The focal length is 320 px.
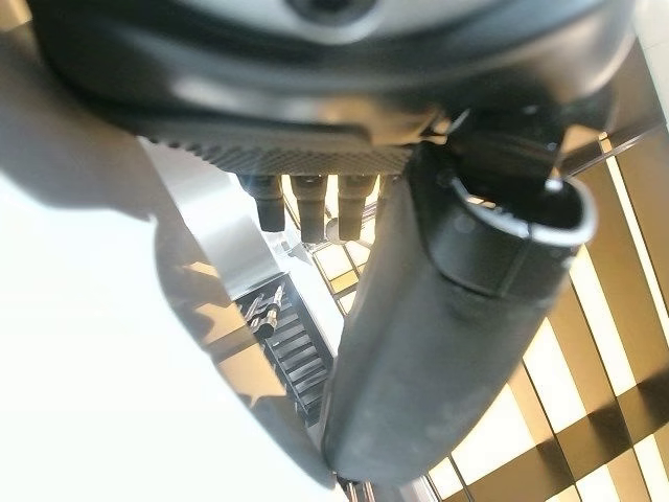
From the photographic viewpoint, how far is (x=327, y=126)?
0.183 ft

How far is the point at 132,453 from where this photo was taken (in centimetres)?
4.2

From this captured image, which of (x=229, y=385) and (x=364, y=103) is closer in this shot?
(x=364, y=103)

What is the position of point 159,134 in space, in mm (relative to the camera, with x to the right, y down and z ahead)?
(-36, -25, 61)

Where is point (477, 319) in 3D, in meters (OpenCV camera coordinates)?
(0.021, 0.009, 0.053)

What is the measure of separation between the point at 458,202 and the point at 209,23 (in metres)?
0.04

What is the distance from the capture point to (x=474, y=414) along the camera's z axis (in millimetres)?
67

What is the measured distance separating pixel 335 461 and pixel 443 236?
0.08 meters

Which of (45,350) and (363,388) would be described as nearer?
(45,350)

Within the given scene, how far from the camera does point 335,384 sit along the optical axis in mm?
83

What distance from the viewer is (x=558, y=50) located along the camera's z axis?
0.141ft

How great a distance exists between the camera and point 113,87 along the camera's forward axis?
5.1 centimetres

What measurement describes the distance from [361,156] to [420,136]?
19mm

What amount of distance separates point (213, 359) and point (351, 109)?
0.06 metres

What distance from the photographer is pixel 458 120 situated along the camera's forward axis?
0.172 ft

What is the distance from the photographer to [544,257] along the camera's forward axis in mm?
46

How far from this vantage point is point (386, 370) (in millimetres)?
65

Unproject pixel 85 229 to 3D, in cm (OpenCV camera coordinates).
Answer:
(-4.0, -0.5, 4.8)

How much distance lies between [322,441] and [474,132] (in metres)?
0.10

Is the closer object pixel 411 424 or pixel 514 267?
pixel 514 267

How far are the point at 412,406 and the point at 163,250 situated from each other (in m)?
0.06
